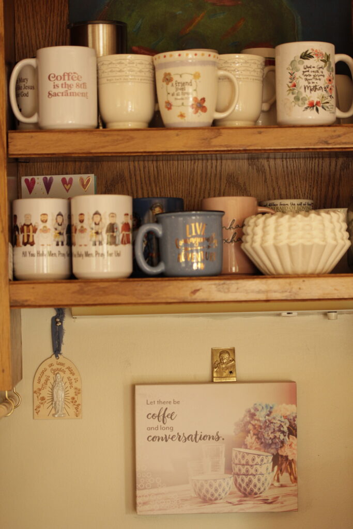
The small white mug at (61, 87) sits 1.35 metres from the camera.
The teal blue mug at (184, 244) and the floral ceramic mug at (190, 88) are 0.22 metres apart.
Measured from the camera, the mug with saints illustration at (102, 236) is 1.35 metres away.
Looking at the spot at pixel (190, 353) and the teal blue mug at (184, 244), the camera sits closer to the teal blue mug at (184, 244).
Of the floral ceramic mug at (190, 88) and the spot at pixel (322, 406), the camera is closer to the floral ceramic mug at (190, 88).
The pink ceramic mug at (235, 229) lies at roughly 1.42 metres from the camera.
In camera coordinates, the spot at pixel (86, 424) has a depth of 1.59 metres.
